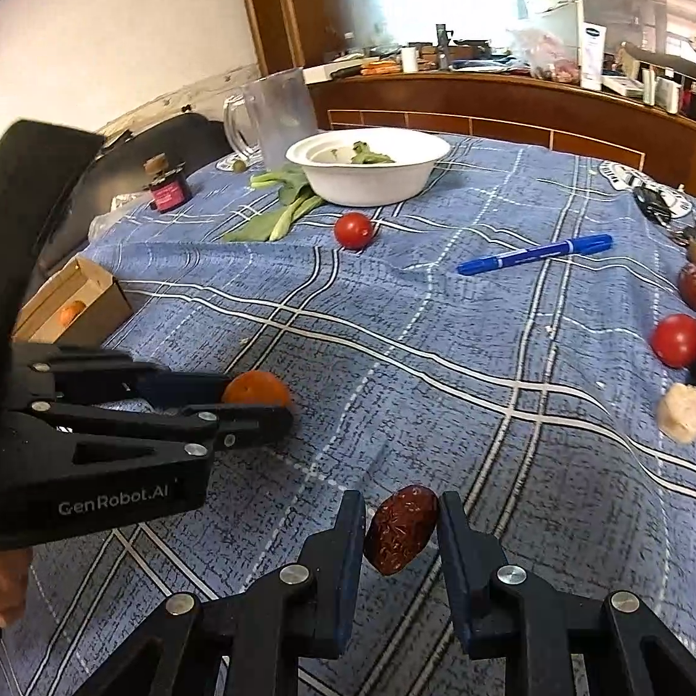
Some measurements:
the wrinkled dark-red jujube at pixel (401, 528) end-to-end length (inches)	1.2
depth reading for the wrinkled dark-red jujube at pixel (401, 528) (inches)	4.3
